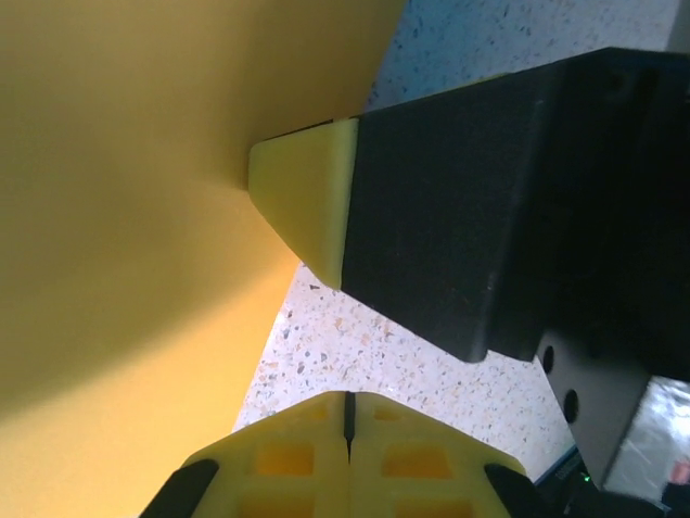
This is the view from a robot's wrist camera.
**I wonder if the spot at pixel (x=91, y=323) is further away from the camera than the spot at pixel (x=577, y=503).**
No

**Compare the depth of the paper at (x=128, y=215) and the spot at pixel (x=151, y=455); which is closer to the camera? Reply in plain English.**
The paper at (x=128, y=215), by the look of it.

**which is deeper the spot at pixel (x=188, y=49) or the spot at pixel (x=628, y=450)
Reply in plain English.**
The spot at pixel (x=188, y=49), I'd say.

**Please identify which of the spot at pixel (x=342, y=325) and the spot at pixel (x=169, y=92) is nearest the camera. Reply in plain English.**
The spot at pixel (x=169, y=92) is in front.

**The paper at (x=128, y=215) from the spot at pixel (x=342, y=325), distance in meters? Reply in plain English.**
Around 0.082 meters, point to point.

